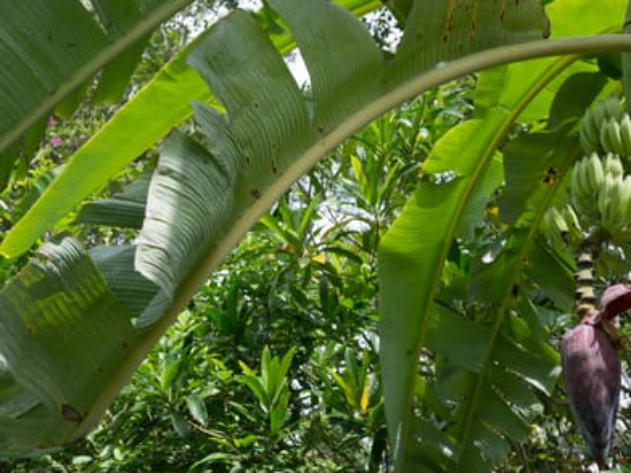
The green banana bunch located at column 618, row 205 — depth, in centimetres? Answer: 274.8 centimetres
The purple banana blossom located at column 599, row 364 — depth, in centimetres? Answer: 264.9 centimetres
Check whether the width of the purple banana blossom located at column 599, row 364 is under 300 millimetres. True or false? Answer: True
